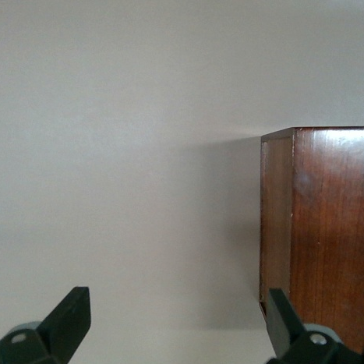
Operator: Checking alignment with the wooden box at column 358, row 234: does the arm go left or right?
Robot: Hmm, right.
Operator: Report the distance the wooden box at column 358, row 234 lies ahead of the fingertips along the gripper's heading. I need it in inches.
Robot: Looks like 9.2 in.
